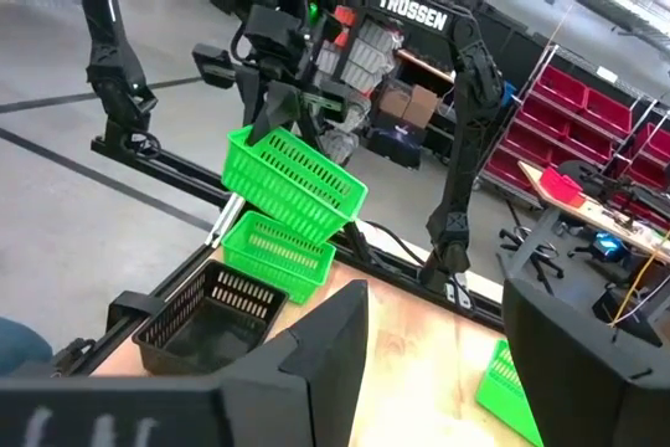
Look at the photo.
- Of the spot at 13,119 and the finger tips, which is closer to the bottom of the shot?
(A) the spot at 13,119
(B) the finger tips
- B
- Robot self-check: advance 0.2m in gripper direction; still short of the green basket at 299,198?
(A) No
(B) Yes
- B
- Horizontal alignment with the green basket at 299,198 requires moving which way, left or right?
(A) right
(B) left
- B
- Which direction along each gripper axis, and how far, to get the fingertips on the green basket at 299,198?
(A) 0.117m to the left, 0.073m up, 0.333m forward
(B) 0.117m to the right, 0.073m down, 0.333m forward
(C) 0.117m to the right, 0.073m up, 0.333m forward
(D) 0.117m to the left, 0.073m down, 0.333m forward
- D
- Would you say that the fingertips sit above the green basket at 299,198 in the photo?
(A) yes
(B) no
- B
